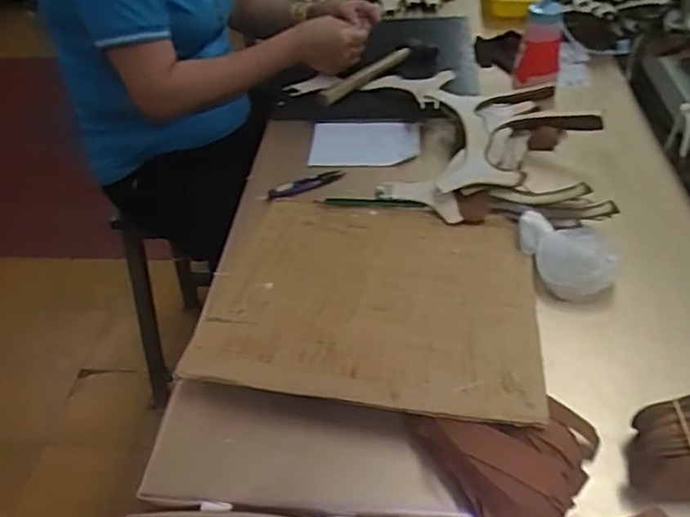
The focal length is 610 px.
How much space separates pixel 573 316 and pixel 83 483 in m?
1.037

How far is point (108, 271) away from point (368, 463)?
1247mm

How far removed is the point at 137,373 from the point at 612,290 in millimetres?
1121

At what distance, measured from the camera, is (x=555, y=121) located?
74.4cm

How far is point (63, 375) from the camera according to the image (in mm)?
1395

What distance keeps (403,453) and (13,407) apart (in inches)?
45.02

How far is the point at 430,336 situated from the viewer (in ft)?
1.768

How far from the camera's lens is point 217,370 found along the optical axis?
528 mm

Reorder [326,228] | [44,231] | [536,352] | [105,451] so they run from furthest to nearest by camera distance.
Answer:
1. [44,231]
2. [105,451]
3. [326,228]
4. [536,352]

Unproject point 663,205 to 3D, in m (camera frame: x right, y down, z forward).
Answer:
(0.398, -0.066, 0.763)

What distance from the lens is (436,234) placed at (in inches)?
26.07

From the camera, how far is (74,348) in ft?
4.706

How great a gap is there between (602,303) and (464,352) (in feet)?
0.519

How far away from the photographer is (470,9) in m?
0.986

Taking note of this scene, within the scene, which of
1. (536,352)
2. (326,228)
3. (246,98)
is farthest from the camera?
(246,98)

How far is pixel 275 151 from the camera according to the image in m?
0.788

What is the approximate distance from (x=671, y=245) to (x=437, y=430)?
1.402ft

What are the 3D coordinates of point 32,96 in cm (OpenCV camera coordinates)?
(-82.4, -42.6, 161.2)

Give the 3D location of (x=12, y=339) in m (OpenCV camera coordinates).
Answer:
(-0.776, 0.190, 1.429)

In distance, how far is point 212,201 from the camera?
0.976m

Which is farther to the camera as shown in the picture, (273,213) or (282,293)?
(273,213)

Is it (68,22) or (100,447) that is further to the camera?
(100,447)

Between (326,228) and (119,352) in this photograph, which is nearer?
(326,228)
